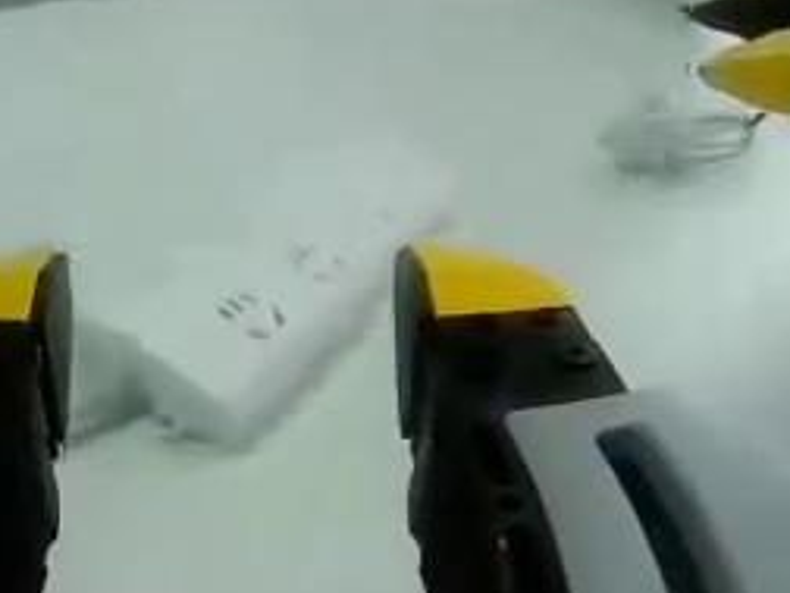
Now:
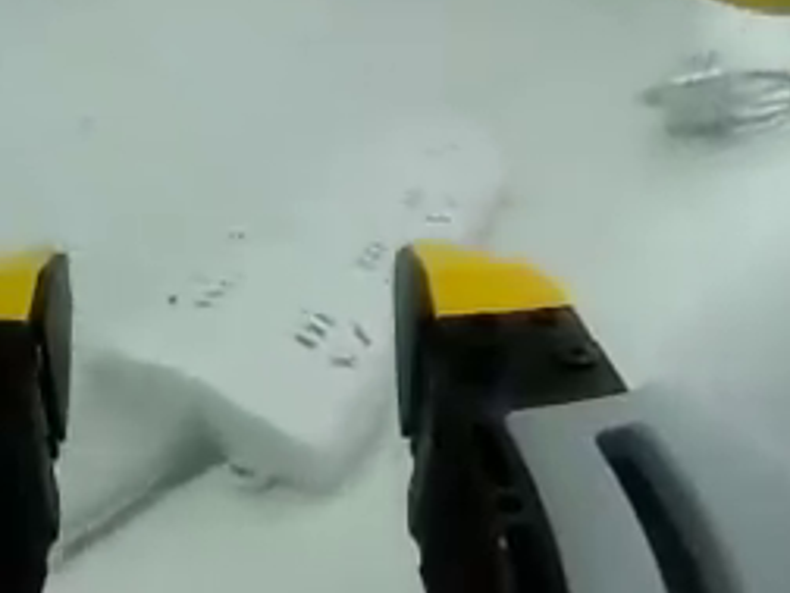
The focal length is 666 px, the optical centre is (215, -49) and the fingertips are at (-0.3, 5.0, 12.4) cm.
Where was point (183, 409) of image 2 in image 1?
[122, 371]
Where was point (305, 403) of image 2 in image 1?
[225, 366]
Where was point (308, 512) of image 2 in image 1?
[224, 464]
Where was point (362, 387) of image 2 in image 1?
[277, 359]
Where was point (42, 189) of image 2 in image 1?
[42, 197]
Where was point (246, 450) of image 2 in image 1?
[168, 405]
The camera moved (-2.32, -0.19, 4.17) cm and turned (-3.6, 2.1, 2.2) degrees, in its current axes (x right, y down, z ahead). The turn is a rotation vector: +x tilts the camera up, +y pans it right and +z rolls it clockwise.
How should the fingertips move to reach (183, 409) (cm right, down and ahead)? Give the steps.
Same point in image 1: (122, 371)
Lens distortion: too large to triangulate
Depth by eye ≈ 16.1 cm
Right of the camera ≈ -1.0 cm
Down from the camera ≈ 13.4 cm
Offset = (right, down, depth) - fingertips = (-1.0, 13.4, 16.1) - (-0.3, 5.0, 12.4) = (-0.7, 8.4, 3.7) cm
Would closing now pinch that exact spot? no
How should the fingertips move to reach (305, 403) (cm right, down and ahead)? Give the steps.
Same point in image 1: (225, 366)
Lens distortion: too large to triangulate
Depth by eye ≈ 15.6 cm
Right of the camera ≈ 2.5 cm
Down from the camera ≈ 12.8 cm
Offset = (right, down, depth) - fingertips = (2.5, 12.8, 15.6) - (-0.3, 5.0, 12.4) = (2.8, 7.8, 3.2) cm
Would closing now pinch that exact spot? no
